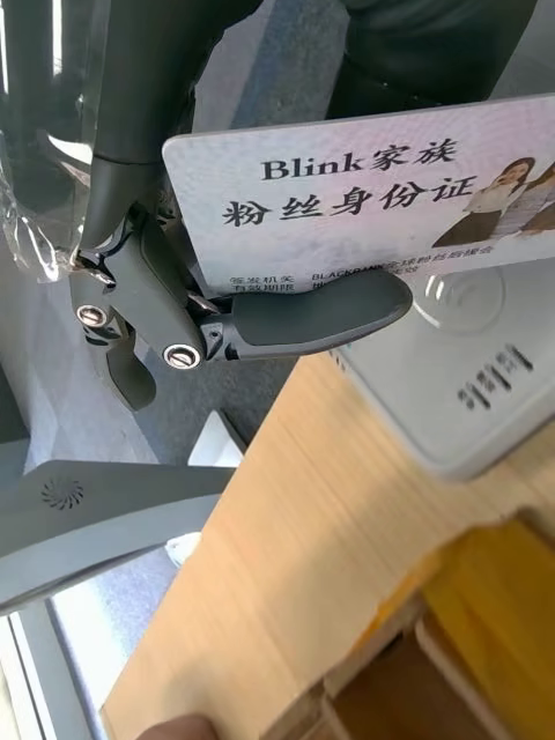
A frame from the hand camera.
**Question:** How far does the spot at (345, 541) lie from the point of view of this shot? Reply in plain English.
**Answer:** Somewhere near 218 millimetres.

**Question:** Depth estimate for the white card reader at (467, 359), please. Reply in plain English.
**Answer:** It's roughly 134 millimetres from the lens.

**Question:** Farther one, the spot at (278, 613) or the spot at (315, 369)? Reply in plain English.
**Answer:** The spot at (278, 613), by depth.

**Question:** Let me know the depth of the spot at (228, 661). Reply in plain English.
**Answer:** The camera is 300 millimetres from the spot at (228, 661).

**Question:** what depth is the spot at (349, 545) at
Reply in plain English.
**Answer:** 216 millimetres.

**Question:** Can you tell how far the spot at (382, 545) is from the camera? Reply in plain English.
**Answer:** 203 millimetres.

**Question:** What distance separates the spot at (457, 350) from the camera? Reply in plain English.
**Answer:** Estimated at 136 millimetres.

